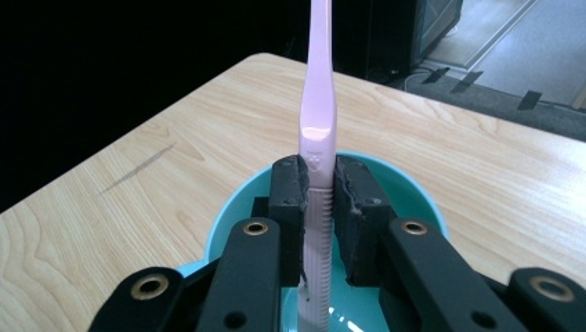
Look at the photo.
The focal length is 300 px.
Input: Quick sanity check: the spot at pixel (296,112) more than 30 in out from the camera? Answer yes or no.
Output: no
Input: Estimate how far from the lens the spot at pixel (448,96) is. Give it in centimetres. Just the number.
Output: 131
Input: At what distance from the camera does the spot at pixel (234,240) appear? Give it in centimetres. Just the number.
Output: 7
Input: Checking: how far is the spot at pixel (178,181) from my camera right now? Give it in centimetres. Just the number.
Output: 29
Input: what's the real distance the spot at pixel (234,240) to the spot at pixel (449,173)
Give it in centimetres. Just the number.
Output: 22
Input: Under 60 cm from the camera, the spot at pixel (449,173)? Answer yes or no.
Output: yes
